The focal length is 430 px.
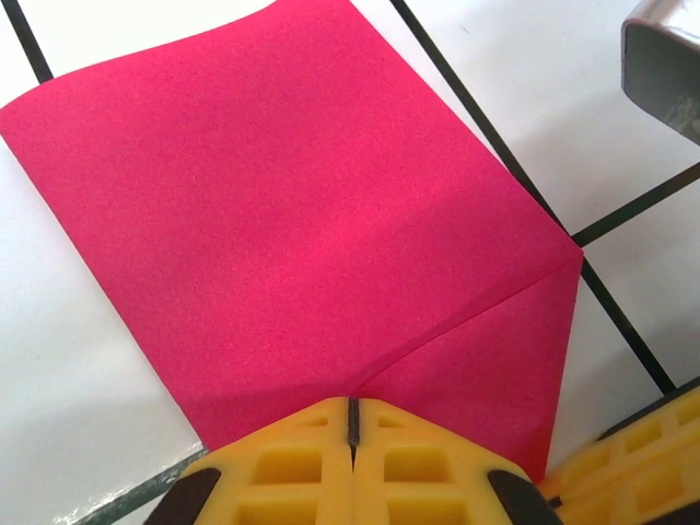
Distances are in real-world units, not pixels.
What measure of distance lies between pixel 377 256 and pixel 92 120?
82mm

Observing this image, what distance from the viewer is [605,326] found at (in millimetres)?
109

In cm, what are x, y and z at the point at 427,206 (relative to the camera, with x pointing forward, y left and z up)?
(11.3, -2.1, 1.5)

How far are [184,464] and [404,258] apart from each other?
69mm

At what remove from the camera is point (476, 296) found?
0.352ft

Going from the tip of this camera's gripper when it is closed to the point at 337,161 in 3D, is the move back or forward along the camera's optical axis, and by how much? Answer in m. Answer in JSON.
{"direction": "forward", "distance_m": 0.021}

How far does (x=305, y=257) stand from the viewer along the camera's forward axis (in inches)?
4.20

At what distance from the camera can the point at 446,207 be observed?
0.372 ft

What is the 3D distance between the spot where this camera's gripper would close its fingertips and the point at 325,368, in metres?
0.014

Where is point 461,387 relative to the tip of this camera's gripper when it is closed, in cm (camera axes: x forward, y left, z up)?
(0.7, -2.5, 0.6)

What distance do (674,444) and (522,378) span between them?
35 millimetres

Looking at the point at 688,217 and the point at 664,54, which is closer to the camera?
the point at 664,54

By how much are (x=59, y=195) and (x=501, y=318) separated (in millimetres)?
114

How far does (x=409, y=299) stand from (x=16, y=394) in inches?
3.59

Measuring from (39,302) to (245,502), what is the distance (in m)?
0.075

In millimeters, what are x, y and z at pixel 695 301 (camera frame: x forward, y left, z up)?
(112, -91, -10)

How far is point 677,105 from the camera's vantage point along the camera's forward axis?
0.250 feet

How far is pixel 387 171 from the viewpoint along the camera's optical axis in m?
0.115

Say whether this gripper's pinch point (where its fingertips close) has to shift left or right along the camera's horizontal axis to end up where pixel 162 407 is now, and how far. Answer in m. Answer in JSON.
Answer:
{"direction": "left", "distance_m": 0.043}

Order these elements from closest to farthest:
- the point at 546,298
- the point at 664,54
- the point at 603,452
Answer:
1. the point at 664,54
2. the point at 603,452
3. the point at 546,298

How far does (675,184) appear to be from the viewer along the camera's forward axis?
121 millimetres

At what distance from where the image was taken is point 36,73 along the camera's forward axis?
4.55 inches

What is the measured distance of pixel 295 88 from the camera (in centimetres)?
11.9

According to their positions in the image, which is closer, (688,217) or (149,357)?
(149,357)

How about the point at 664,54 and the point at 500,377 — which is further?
the point at 500,377

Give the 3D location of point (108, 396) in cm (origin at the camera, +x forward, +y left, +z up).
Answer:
(9.6, 5.3, -2.9)

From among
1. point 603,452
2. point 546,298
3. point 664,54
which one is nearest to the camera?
point 664,54
